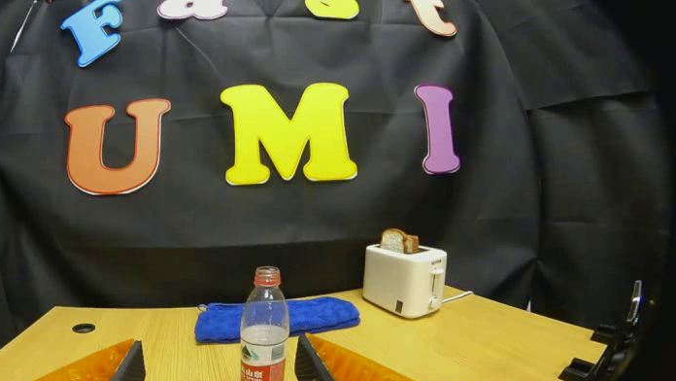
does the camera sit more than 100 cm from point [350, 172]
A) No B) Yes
A)
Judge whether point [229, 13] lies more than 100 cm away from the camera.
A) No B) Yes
A)
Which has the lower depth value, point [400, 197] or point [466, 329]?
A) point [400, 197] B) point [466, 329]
B)
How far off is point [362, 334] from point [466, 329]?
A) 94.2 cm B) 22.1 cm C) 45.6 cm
B)
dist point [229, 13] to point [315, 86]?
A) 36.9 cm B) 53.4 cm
A)
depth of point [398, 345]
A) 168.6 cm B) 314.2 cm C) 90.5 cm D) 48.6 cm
D)
